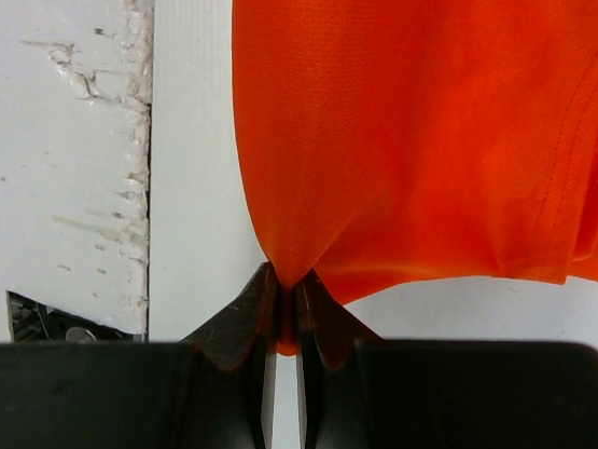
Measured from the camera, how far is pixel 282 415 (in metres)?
0.292

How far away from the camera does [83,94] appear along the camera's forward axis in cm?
25.0

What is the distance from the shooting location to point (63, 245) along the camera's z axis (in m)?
0.292

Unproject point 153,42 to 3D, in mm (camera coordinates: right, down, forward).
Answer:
(-81, -101, 230)

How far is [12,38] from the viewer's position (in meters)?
0.250

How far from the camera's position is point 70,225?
0.285 metres

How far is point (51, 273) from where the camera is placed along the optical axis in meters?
0.304

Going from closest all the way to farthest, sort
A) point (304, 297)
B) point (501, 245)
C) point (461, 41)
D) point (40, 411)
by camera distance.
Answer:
point (40, 411), point (304, 297), point (461, 41), point (501, 245)

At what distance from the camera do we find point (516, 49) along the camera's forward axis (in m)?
0.175

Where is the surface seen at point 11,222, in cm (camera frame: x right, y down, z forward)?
(-20.9, -0.1, 29.9)

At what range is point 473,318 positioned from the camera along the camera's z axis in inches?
9.28

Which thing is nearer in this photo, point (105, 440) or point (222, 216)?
point (105, 440)

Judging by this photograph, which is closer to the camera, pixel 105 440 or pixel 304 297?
pixel 105 440

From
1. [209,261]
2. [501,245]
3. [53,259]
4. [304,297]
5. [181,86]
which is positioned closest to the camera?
[304,297]

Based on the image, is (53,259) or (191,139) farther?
(53,259)

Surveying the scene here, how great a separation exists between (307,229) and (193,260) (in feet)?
0.511

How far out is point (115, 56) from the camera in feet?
0.779

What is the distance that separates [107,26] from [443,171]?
0.199m

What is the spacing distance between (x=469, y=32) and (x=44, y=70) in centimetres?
24.0

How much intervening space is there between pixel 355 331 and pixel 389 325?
174 millimetres

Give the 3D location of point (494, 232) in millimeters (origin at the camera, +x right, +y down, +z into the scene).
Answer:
(91, 4, 200)

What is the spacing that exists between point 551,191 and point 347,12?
0.431 ft

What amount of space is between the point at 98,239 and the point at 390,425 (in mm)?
284
